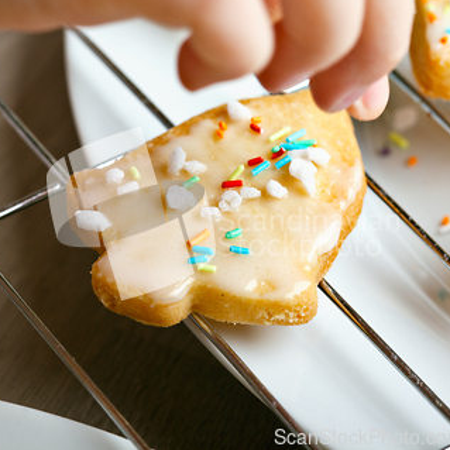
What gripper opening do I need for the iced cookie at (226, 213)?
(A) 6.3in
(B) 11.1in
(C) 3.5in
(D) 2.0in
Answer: D
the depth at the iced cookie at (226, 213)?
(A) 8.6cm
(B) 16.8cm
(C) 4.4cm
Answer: B
